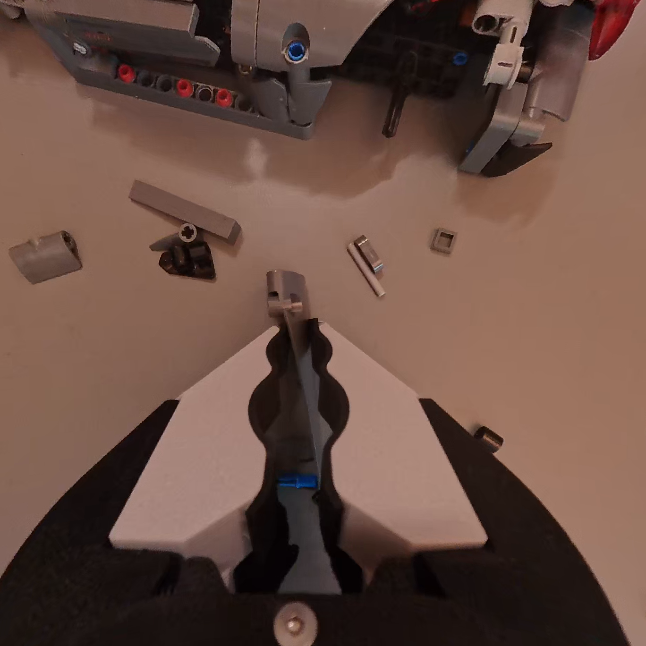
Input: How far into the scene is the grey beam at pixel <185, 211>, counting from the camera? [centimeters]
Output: 15.4 centimeters
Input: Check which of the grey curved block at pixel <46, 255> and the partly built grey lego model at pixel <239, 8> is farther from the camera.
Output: the grey curved block
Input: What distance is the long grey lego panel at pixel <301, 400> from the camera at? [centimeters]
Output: 15.3 centimeters
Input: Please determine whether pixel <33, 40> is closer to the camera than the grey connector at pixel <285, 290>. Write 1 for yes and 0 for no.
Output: 0
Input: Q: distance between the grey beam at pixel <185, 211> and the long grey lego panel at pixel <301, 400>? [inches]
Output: 3.5 inches
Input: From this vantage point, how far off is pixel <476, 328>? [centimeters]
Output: 15.5 centimeters
